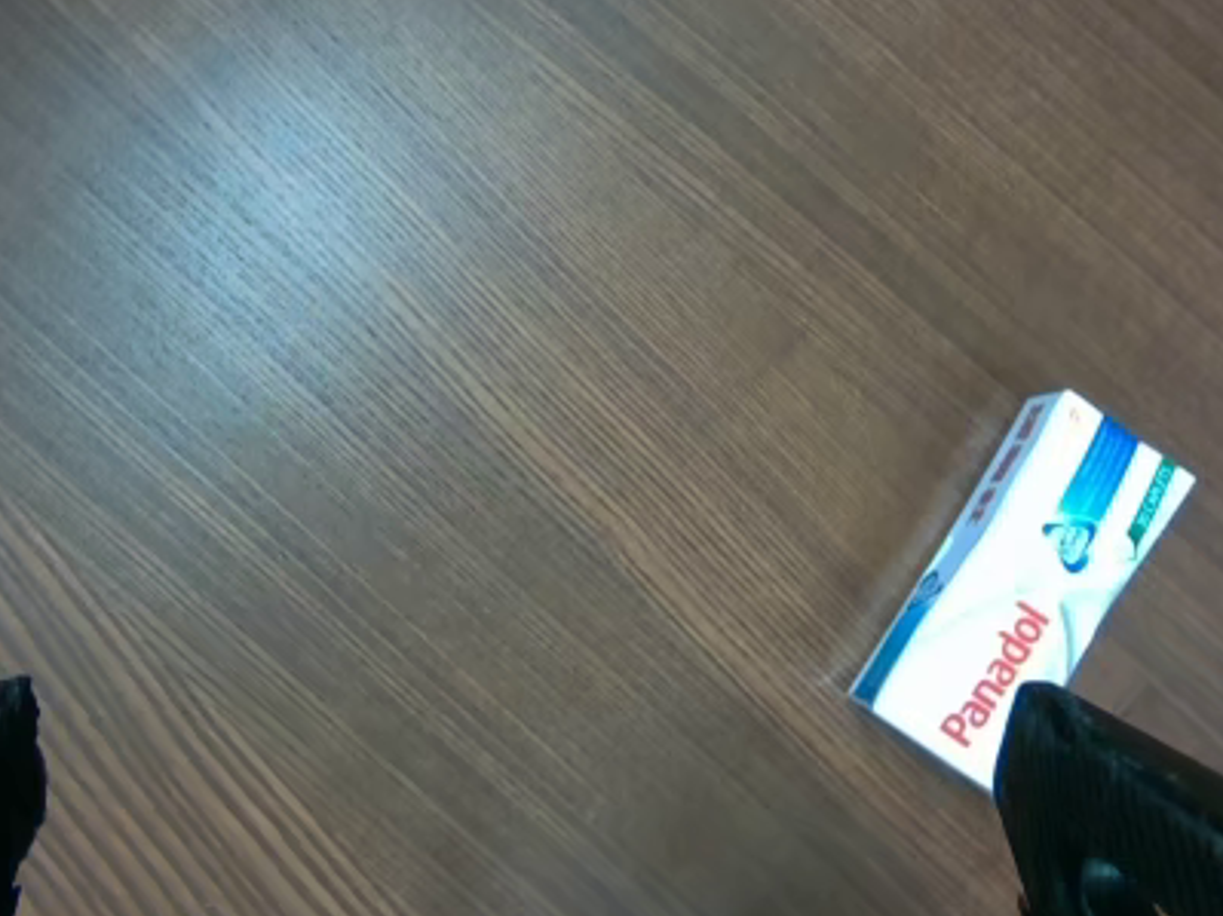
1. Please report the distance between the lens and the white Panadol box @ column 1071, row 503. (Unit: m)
0.308 metres
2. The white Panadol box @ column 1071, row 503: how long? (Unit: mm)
119 millimetres
